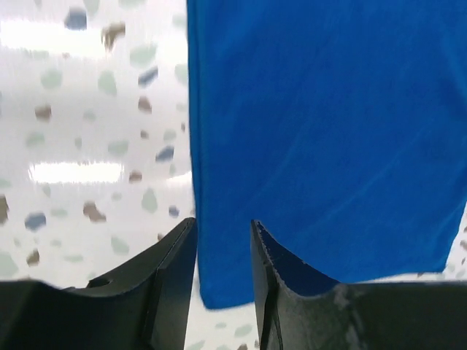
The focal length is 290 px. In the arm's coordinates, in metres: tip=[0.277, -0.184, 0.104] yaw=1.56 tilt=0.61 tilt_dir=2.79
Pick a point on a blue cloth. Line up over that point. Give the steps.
Blue cloth: at (328, 105)
Going straight down, the gripper lands at: (201, 178)
Error right in the picture ≈ 0.108 m
Error up in the picture ≈ 0.059 m
Picture right, in the arm's axes = (cos(yaw), sin(yaw)) = (cos(1.56), sin(1.56)) = (0.011, 1.000)
Picture up, in the arm's axes = (-sin(yaw), cos(yaw)) = (-1.000, 0.011)
Move = error right × picture right + error up × picture up = 0.108 × (0.011, 1.000) + 0.059 × (-1.000, 0.011) = (-0.058, 0.109) m
New position = tip + move = (0.277, -0.184) + (-0.058, 0.109) = (0.219, -0.075) m
Length of the move = √((-0.058)² + 0.109²) = 0.123 m
Lined up before the move (within 0.02 m)? 0.123 ≥ 0.02, so no
